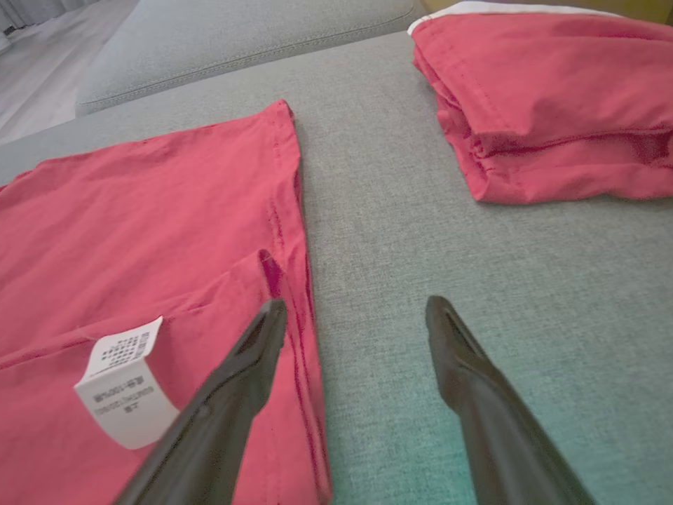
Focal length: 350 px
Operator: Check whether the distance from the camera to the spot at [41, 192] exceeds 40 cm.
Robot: No.
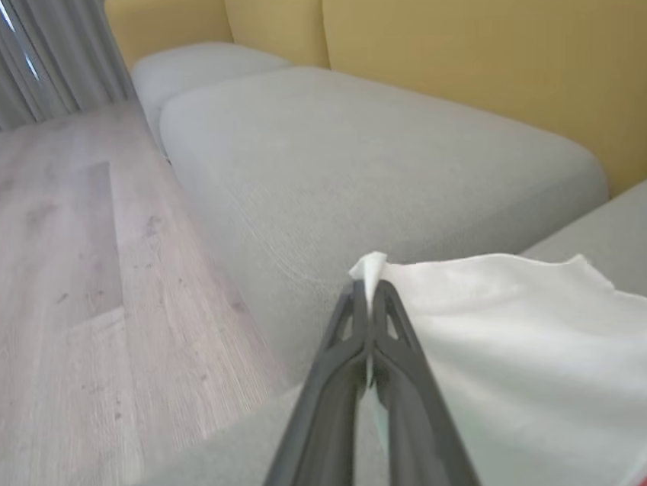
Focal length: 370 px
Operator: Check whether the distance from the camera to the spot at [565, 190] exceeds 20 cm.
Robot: Yes.
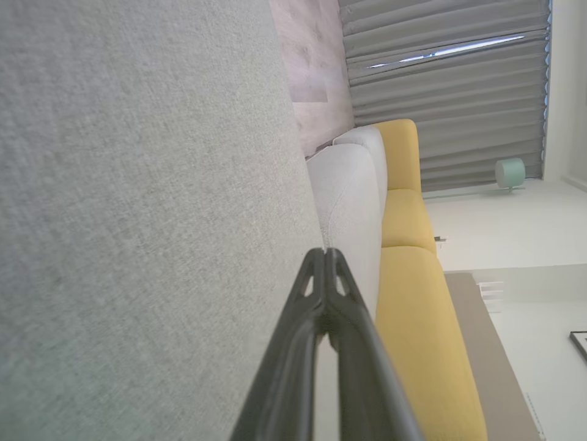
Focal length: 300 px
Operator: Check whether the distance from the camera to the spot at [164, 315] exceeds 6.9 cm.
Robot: Yes.
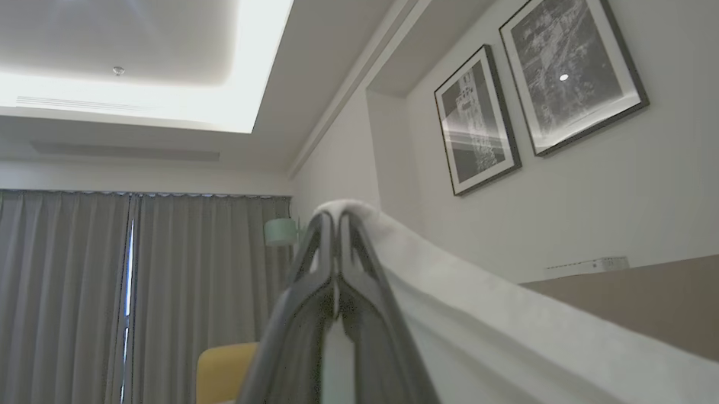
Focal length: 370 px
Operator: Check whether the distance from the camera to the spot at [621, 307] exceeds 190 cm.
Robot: No.
